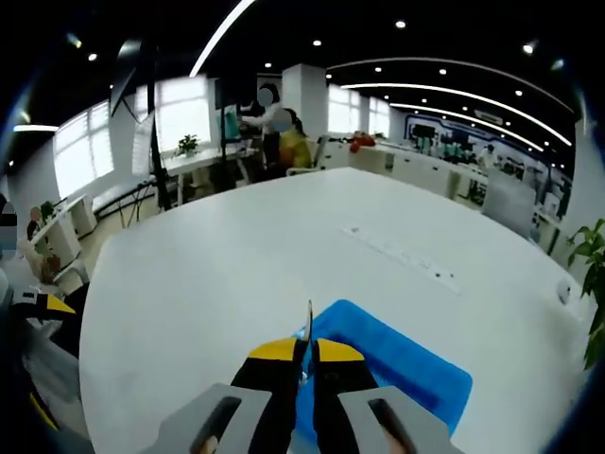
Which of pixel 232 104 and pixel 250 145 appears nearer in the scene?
pixel 232 104

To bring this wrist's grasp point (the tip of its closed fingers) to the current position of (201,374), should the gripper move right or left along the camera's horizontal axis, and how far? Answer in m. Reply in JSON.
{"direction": "left", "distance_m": 0.116}

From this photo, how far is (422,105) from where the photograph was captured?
4.241 metres

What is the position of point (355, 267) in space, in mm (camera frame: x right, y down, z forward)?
(83, 43, 321)

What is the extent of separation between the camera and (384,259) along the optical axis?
0.338 meters

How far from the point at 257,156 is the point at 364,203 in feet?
6.285

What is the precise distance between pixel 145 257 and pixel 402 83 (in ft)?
17.683

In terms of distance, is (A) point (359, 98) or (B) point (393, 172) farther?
(A) point (359, 98)

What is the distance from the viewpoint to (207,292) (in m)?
0.265

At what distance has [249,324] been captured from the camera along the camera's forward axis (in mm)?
224

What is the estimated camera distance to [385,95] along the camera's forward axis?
4.571m

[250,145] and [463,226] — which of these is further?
[250,145]

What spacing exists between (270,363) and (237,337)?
163 millimetres

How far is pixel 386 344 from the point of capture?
163 mm

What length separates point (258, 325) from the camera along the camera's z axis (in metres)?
0.224

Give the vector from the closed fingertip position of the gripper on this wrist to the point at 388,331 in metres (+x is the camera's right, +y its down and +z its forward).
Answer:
(0.072, 0.022, 0.035)

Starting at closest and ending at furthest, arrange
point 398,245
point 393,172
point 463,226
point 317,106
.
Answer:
point 398,245, point 463,226, point 393,172, point 317,106

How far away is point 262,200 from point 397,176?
2.349m

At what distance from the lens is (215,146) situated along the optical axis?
3.849 meters

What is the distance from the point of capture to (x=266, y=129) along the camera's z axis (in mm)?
1669

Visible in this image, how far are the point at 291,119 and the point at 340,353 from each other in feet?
6.325

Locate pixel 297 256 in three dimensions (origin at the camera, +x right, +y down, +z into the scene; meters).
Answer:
(-0.014, 0.027, 0.345)

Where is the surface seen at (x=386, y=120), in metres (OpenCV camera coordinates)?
(2.663, -3.978, 5.327)

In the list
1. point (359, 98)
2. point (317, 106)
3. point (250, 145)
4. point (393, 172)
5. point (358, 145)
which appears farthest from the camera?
point (359, 98)

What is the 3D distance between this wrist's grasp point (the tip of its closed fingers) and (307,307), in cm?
12.7

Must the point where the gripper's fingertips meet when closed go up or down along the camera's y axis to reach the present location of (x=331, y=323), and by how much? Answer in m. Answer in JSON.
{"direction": "down", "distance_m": 0.022}

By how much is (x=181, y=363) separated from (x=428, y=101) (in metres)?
6.727
